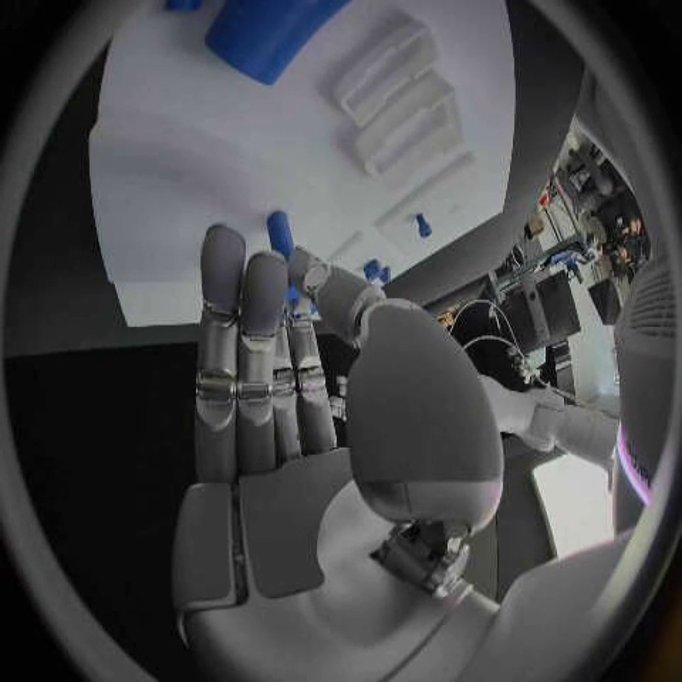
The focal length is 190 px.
Q1. How far from the camera would you say point (196, 195) is (inches)? A rough figure will do.
A1. 4

Q2. Point (253, 186) is how far from the camera (inches)? A rough figure will do.
A2. 4

Q3. Give the 3D distance separating point (448, 267) and point (196, 195). Give it in inches. A rough figure will do.
A3. 18

Q4. What's the z-distance of point (448, 267) from the camera (inches)? A rough figure will do.
A4. 15

Q5. Judge whether point (395, 139) lies more than 7 inches away from the camera.
A5. no

